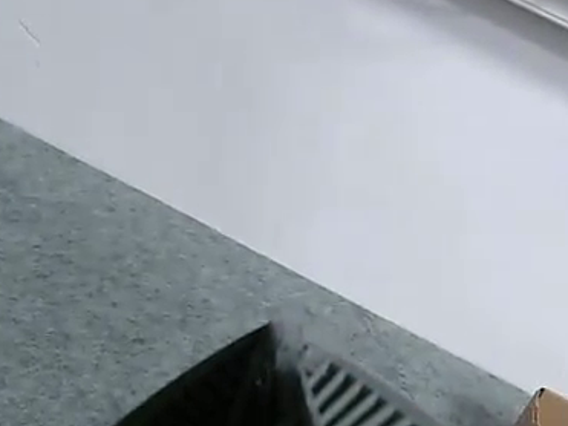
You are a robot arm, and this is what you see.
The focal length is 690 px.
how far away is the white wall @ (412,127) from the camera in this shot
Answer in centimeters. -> about 46.7 cm
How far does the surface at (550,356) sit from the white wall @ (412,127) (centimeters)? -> about 19.4 cm
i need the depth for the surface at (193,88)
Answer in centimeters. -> about 50.4 cm
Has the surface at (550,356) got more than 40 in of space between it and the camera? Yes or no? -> no
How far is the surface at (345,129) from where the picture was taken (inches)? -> about 18.9 in
